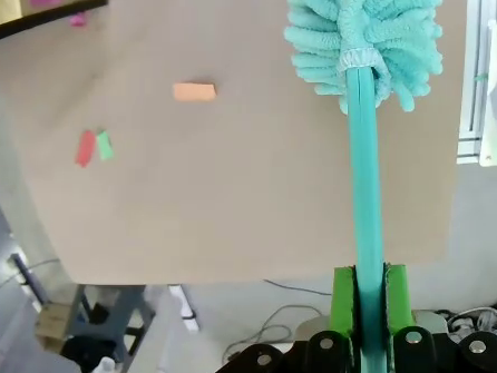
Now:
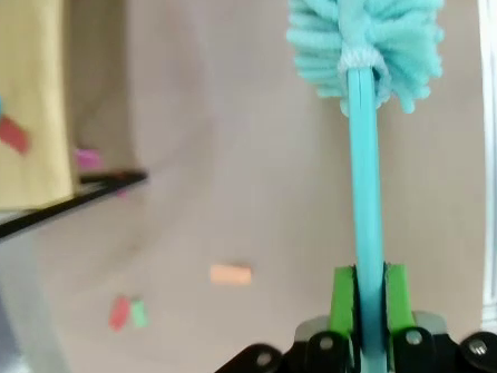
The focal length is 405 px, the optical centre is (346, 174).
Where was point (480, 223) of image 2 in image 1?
[459, 41]
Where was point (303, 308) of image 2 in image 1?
[270, 126]
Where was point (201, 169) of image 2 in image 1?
out of view
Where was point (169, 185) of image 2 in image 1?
[130, 6]
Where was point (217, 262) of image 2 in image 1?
[180, 81]
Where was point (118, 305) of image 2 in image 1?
[84, 141]
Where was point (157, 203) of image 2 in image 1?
[118, 26]
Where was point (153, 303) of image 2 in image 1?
[117, 134]
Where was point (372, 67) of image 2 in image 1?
moved
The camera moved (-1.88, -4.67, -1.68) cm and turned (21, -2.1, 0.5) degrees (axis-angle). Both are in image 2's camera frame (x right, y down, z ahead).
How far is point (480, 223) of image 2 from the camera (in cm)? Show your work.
Same point in image 1: (459, 41)
Lens distortion: too large to triangulate
Estimated depth ≈ 46.5 cm
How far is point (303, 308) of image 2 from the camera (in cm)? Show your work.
Same point in image 1: (270, 126)
Lens distortion: too large to triangulate
Estimated depth ≈ 46.3 cm
